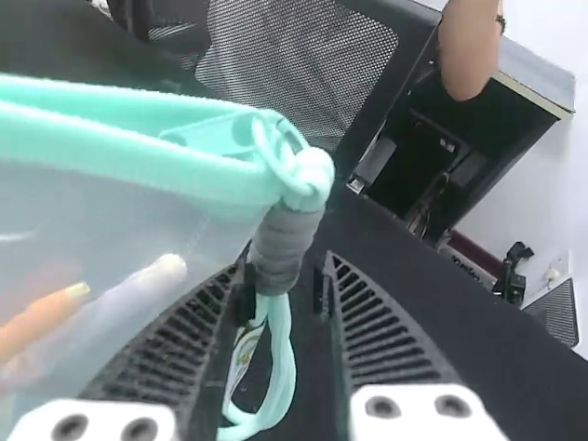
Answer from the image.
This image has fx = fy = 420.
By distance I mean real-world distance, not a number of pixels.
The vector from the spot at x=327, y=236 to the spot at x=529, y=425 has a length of 235 millimetres.
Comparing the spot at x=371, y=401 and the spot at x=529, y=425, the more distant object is the spot at x=529, y=425.
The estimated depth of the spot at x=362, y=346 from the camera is 98 millimetres.
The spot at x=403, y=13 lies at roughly 447 millimetres from the camera.
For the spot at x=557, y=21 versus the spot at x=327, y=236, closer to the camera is the spot at x=327, y=236.
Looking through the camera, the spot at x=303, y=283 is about 357 millimetres away.
